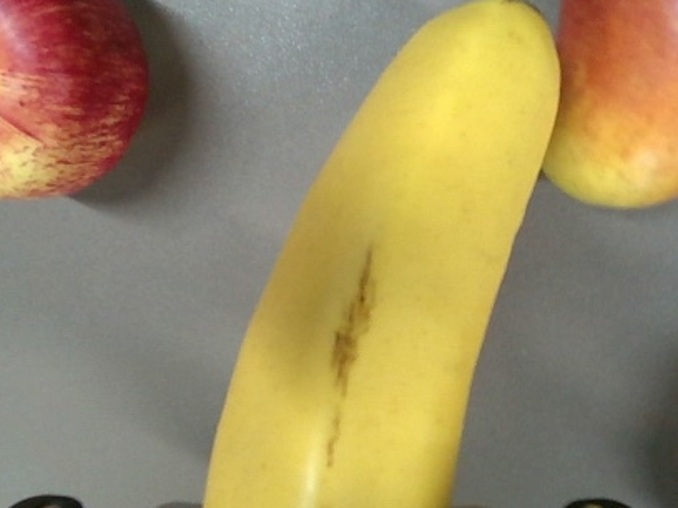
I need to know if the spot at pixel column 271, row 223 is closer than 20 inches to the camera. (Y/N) Y.
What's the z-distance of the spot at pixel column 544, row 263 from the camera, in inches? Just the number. 8.2
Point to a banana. column 369, row 311
